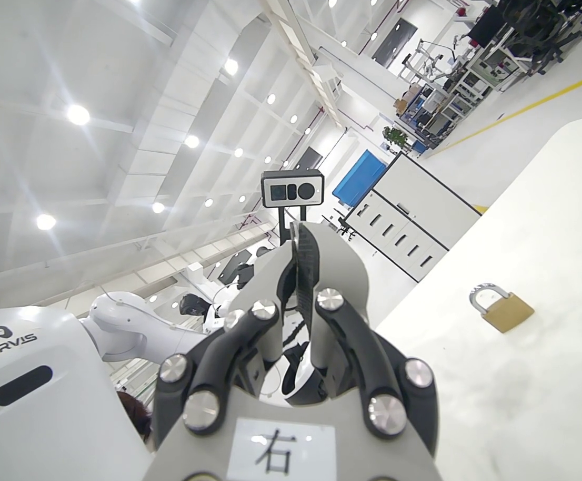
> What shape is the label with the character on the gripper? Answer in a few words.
Roughly rectangular
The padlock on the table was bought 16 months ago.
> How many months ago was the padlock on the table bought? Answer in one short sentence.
The padlock was bought 16 months ago.
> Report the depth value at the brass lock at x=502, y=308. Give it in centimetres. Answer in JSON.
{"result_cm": 28.1}
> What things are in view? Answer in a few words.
Padlock, white table, gripper, robot arm, cabinet, plant, ceiling lights
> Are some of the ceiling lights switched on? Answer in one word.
Yes
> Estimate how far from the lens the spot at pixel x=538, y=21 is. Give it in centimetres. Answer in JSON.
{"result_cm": 275.3}
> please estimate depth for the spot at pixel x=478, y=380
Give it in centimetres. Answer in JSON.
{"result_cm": 27.6}
